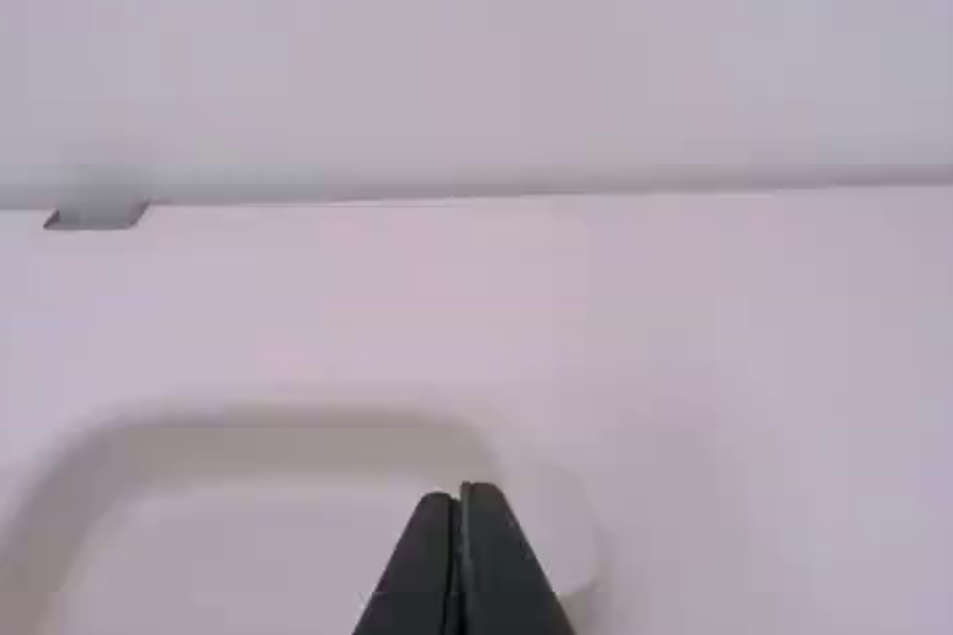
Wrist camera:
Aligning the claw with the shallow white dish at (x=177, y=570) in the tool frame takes 11.0 centimeters left and 18.0 centimeters down.
